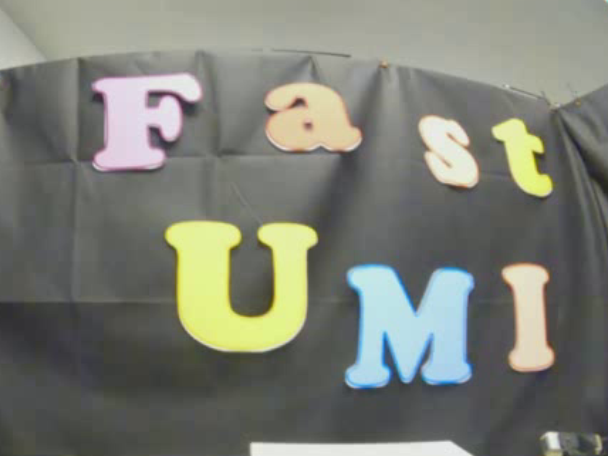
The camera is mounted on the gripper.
Let me know the depth of the spot at pixel 164,443. Answer in inches. Use a full sentence. The image puts the spot at pixel 164,443 at a depth of 34.9 inches.
Which one is closer up, the spot at pixel 380,203 or the spot at pixel 252,289? Use a full sentence. The nearer to the camera, of the spot at pixel 380,203 and the spot at pixel 252,289, is the spot at pixel 252,289.
From the spot at pixel 380,203, how far is the spot at pixel 164,443 in inches? Use a full sentence. distance from the spot at pixel 380,203 to the spot at pixel 164,443 is roughly 35.4 inches
distance from the spot at pixel 299,398 to the spot at pixel 208,183 in inches? Use a full sentence. The Euclidean distance from the spot at pixel 299,398 to the spot at pixel 208,183 measures 24.9 inches.
Please report the distance between the lens and the spot at pixel 299,398. Answer in inches. Use a full sentence. The range from the camera to the spot at pixel 299,398 is 40.4 inches.
Depth of the spot at pixel 206,203 from the viewer in inches? Use a full sentence. From the lens, the spot at pixel 206,203 is about 44.0 inches away.
Between the spot at pixel 206,203 and the spot at pixel 290,374, what's the distance in inches? Use a full sentence. The segment joining the spot at pixel 206,203 and the spot at pixel 290,374 has a length of 20.0 inches.
What's the camera's distance to the spot at pixel 208,183 in inches? Use a full sentence. The camera is separated from the spot at pixel 208,183 by 44.9 inches.
